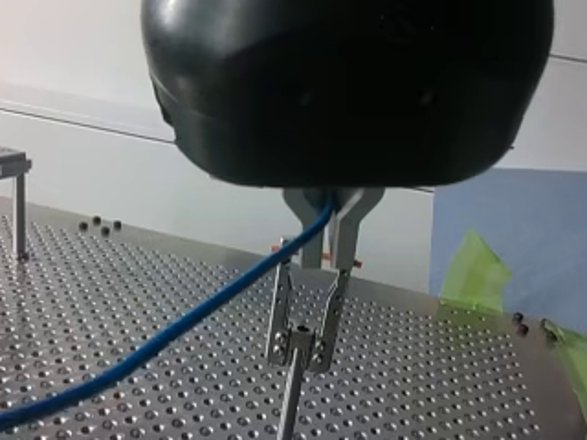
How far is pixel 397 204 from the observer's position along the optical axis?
1.065 metres

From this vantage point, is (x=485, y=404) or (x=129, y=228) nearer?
(x=485, y=404)

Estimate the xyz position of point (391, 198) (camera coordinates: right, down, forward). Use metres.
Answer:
(0.187, -0.040, 1.069)

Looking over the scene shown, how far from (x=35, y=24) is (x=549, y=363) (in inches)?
54.29

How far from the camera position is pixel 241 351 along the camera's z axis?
478 mm

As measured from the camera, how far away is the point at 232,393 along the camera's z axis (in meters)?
0.414

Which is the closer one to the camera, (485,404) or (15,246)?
(485,404)

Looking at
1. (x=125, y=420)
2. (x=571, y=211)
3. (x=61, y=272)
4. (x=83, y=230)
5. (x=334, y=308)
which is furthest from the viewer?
(x=571, y=211)

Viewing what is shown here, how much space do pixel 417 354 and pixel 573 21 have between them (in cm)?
84.7

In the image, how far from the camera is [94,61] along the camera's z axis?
54.50 inches

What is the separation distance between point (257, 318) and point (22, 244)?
26.0 centimetres

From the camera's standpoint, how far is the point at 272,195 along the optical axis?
44.69 inches

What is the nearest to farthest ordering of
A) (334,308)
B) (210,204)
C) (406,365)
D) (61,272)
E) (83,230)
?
1. (334,308)
2. (406,365)
3. (61,272)
4. (83,230)
5. (210,204)

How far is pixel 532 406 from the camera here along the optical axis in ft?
1.521

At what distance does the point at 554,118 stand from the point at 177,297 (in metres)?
0.885

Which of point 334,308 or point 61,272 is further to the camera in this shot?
point 61,272

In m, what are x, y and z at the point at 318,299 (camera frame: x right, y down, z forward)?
(0.027, 0.086, 0.599)

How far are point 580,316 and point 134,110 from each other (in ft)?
3.396

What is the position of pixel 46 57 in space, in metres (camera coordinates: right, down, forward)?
(-0.619, -0.407, 1.408)

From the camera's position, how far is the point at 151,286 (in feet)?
1.851

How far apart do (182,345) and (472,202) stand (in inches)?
25.30

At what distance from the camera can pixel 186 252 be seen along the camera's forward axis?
666mm

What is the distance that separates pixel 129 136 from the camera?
3.827 ft
